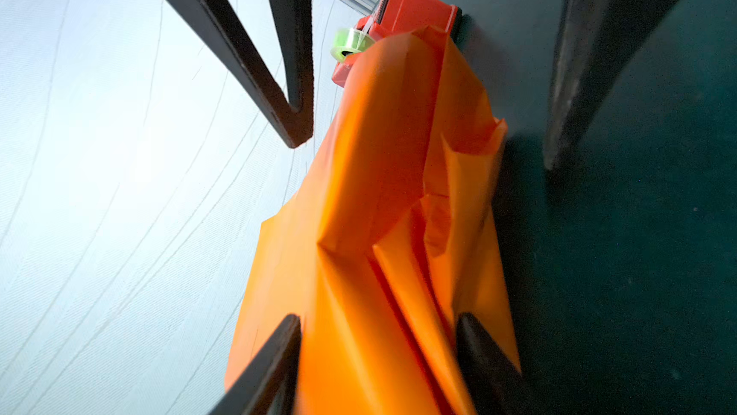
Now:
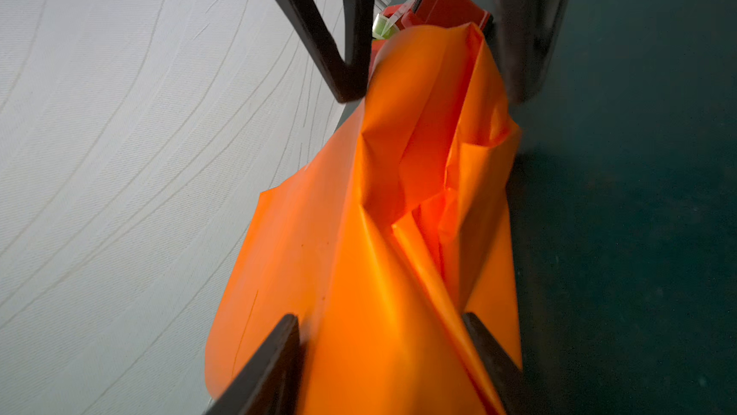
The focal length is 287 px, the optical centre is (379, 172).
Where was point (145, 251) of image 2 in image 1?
[173, 291]
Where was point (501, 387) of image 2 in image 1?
on the gripper
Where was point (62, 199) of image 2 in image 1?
[92, 254]
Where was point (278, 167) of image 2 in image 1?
[287, 190]
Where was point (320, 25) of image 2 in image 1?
[259, 72]
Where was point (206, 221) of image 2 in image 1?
[226, 253]
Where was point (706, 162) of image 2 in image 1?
[657, 140]
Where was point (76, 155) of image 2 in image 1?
[99, 212]
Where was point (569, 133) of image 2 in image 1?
[534, 125]
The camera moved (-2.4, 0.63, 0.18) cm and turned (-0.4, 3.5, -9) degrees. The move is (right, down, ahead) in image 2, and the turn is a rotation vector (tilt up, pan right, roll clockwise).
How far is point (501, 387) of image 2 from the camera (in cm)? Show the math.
Same point in image 1: it moves with the camera, so can't triangulate
Depth by eye ~ 6.5 cm
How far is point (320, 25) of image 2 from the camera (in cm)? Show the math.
Same point in image 1: (259, 72)
Lens distortion: small, but non-square pixels can throw off triangulation
Depth by eye ~ 10.1 cm
